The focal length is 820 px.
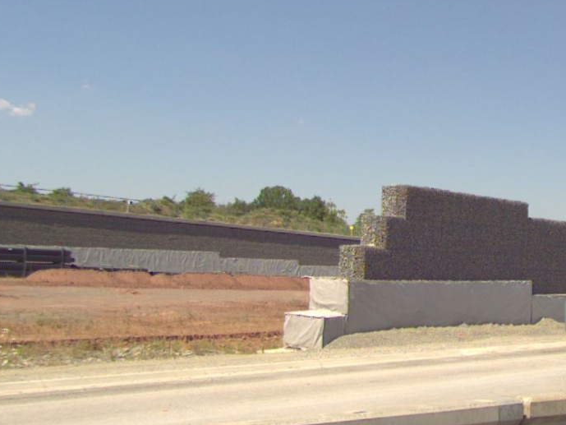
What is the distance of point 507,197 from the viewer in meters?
30.4

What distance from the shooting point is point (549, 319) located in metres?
31.3

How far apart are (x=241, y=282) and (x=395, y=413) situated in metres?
53.7

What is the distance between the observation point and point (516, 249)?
30999mm

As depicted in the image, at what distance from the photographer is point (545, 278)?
32529mm

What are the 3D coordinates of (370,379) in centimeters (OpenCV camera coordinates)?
(150, 275, 1382)

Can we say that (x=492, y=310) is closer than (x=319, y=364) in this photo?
No

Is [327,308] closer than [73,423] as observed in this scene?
No

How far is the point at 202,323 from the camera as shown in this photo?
3133cm

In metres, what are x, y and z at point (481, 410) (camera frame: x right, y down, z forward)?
(2.61, 2.50, 10.35)

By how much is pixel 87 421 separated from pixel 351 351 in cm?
1001

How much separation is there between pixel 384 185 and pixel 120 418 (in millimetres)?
18143

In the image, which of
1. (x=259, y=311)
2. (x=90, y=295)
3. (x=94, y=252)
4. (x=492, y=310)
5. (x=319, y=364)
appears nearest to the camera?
(x=319, y=364)

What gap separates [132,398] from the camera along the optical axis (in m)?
11.4

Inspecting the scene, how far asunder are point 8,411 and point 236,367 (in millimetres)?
5862

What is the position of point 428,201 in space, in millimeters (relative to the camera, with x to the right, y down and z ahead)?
(4855, -377, 27002)

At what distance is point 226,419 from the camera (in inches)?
383

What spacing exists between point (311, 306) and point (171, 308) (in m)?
14.4

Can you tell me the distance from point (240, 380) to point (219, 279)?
48994 millimetres

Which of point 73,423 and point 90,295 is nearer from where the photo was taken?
point 73,423

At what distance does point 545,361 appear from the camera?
17.4 meters

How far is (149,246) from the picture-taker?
69.3 m

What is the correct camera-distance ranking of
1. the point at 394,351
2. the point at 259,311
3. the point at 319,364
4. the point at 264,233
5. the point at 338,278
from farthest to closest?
the point at 264,233 → the point at 259,311 → the point at 338,278 → the point at 394,351 → the point at 319,364
